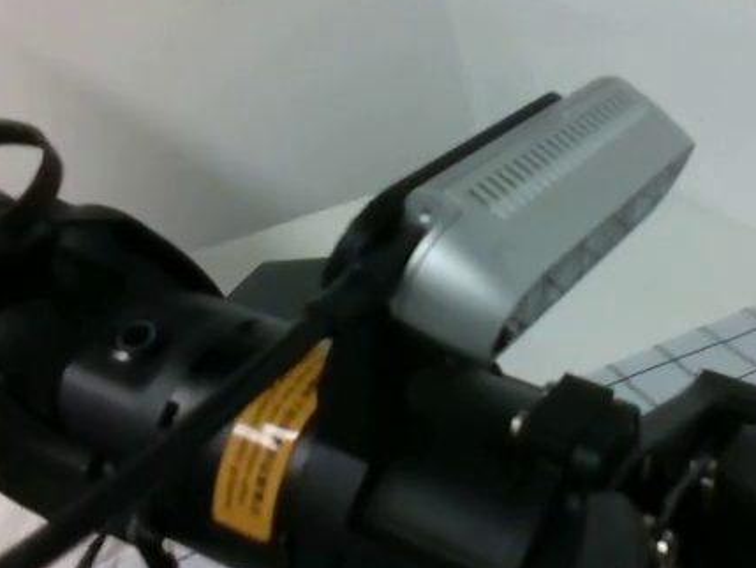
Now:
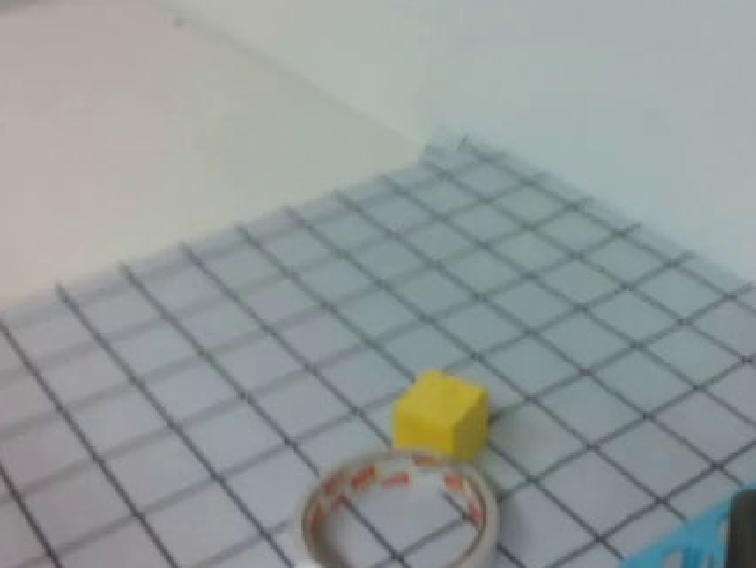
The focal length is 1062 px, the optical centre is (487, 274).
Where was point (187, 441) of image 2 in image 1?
hidden
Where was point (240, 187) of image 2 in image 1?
[656, 310]
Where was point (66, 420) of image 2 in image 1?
hidden
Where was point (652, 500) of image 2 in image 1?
out of view
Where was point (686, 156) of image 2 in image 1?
out of view
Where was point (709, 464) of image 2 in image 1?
out of view
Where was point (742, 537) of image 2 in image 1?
on the gripper
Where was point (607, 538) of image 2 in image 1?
out of view
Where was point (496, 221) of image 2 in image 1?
out of view
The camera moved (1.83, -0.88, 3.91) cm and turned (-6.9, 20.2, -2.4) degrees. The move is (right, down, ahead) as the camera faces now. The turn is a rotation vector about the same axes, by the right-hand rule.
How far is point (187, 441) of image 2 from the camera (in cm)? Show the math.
Match in image 1: hidden, so can't triangulate
Depth ≈ 51.6 cm
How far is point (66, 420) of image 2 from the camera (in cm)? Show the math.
Match in image 1: hidden, so can't triangulate
Depth ≈ 52.8 cm
